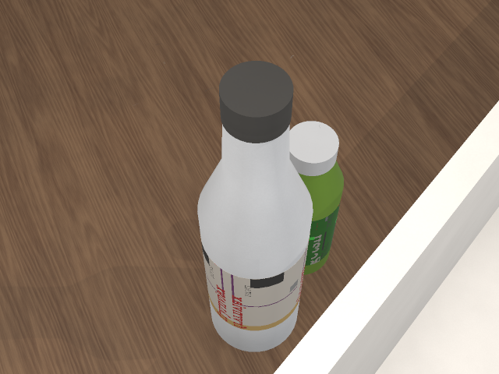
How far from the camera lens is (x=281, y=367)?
0.709ft

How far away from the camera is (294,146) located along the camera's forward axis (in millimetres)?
376

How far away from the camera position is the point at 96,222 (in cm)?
49.9

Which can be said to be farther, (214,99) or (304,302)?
(214,99)

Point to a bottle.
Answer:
(255, 212)

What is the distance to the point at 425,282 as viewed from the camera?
0.334 meters

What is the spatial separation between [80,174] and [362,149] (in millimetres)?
226

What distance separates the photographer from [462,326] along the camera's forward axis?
45.1 cm

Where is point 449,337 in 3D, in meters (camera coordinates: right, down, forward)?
(0.134, 0.101, 0.446)

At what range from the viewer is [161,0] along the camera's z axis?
63.0cm

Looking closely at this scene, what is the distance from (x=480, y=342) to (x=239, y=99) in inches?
10.95

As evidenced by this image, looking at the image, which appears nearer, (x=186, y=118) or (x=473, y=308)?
(x=473, y=308)

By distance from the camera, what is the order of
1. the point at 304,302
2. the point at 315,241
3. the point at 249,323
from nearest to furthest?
1. the point at 249,323
2. the point at 315,241
3. the point at 304,302

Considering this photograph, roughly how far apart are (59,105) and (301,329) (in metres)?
0.279

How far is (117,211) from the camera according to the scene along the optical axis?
504 millimetres

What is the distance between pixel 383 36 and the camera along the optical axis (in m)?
0.604

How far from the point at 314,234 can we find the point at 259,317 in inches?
2.65

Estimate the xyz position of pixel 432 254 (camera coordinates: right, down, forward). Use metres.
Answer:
(0.076, 0.028, 0.276)
